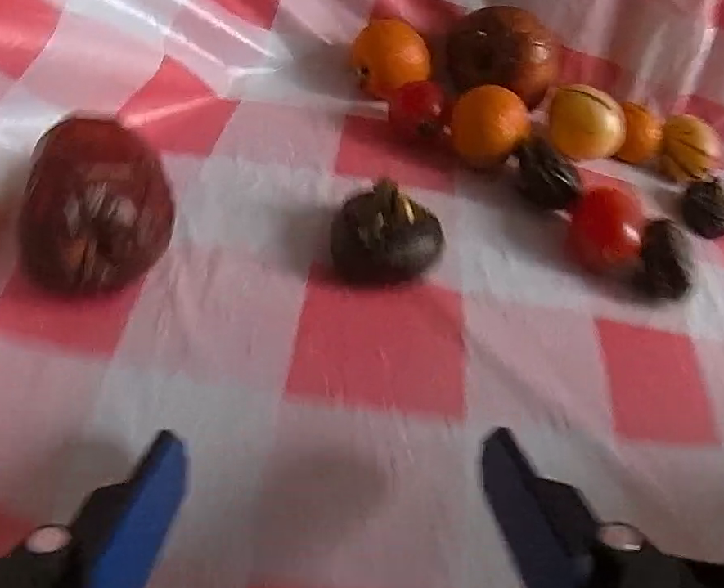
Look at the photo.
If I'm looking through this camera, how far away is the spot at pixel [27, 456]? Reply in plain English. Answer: The depth is 120mm.
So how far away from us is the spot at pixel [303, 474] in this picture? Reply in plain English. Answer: 134mm or so.
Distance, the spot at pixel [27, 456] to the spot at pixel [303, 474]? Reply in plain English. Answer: Just about 84mm.
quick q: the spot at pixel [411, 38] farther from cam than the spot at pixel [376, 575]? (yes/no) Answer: Yes.
